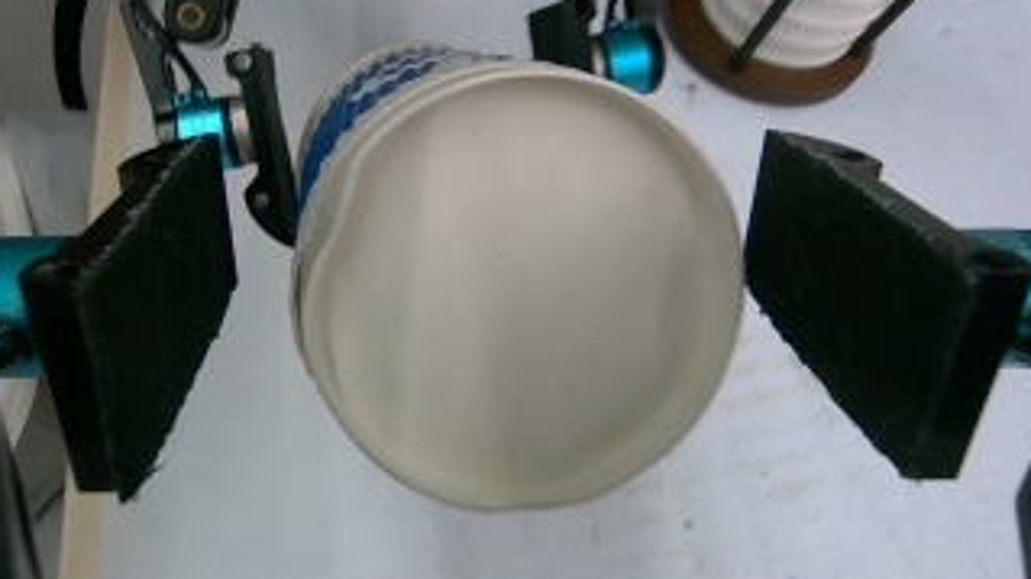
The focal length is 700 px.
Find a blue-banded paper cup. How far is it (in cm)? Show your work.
Position in the image: (515, 292)
Opposite edges: (294, 267), (742, 295)
Apparent size = √((742 - 294)² + (295 - 267)²) = 449 px
Real size ≈ 6.3 cm
Depth = focal length × real size / apparent size = 700 × 6.3 / 449 = 9.8 cm
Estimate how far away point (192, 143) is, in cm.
10.1
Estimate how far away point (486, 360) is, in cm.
10.0
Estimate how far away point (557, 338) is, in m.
0.10
